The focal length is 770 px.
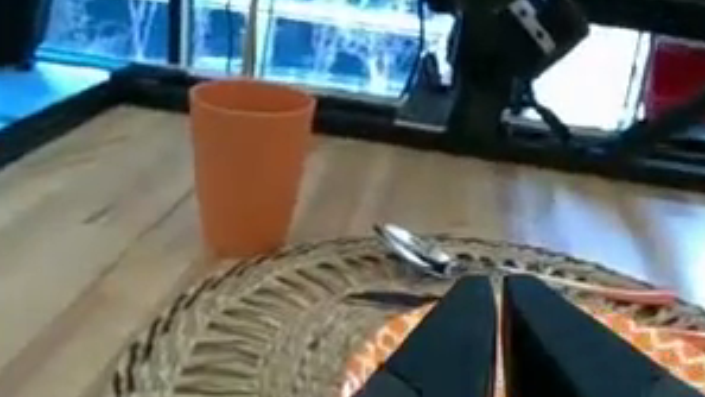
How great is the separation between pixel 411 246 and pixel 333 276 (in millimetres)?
58

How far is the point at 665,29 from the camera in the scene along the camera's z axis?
1.14 meters

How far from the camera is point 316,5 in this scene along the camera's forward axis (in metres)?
3.40

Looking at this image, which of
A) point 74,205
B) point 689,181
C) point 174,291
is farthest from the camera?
point 689,181

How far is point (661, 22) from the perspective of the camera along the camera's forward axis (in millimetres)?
1150

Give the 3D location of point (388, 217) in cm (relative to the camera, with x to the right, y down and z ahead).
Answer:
(2.9, 1.4, 59.1)

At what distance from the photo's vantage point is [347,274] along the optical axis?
1.587 feet

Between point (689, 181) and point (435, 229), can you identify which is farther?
point (689, 181)

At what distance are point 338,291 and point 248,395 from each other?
110 mm

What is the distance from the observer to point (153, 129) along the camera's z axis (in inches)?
28.33

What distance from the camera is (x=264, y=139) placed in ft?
1.59

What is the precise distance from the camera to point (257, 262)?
492 millimetres

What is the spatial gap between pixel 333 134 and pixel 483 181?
183 mm

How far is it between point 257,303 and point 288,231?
0.288 feet

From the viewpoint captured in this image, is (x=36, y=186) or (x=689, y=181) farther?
(x=689, y=181)

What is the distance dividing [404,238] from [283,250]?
0.08 metres

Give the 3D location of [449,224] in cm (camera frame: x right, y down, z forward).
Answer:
(7.6, 2.0, 58.7)

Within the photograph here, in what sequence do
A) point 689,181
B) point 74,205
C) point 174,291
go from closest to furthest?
1. point 174,291
2. point 74,205
3. point 689,181

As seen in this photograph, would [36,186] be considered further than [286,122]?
Yes

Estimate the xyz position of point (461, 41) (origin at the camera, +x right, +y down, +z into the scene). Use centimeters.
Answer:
(10.5, -14.9, 72.2)

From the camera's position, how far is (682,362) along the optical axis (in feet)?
1.27

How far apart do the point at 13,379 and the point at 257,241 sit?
0.576 feet

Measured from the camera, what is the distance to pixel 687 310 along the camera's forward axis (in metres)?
0.47
